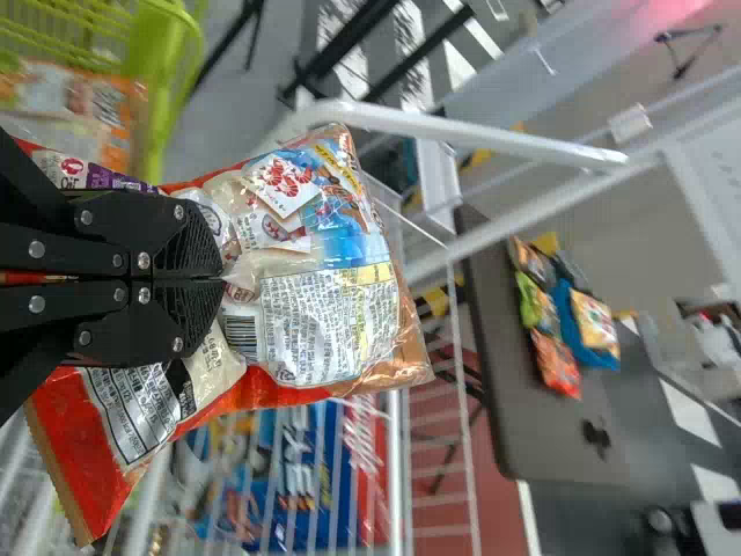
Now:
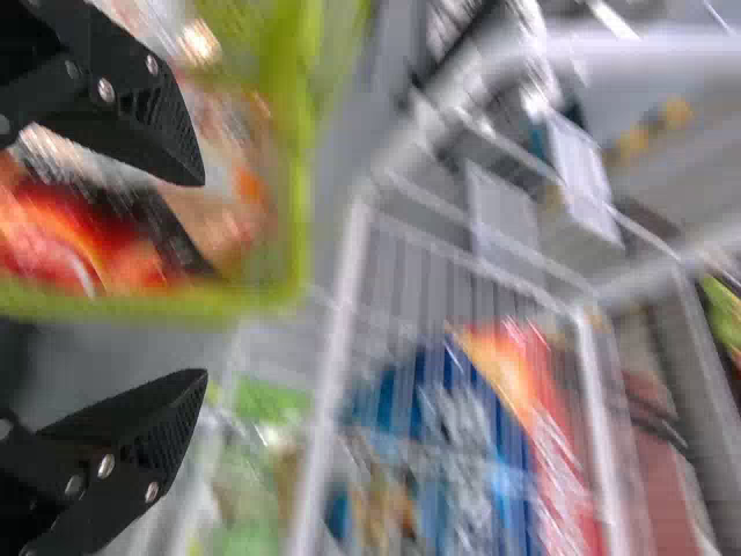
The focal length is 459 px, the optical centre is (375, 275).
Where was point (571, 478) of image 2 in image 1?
[377, 412]
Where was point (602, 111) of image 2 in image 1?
hidden
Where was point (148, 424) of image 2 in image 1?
on the gripper
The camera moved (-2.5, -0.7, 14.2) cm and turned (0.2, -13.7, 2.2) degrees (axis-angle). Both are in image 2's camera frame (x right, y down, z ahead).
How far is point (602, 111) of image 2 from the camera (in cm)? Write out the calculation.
Same point in image 1: hidden, so can't triangulate
Depth ≈ 190.6 cm
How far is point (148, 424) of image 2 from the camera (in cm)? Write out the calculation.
Same point in image 1: it moves with the camera, so can't triangulate
Depth ≈ 13.2 cm
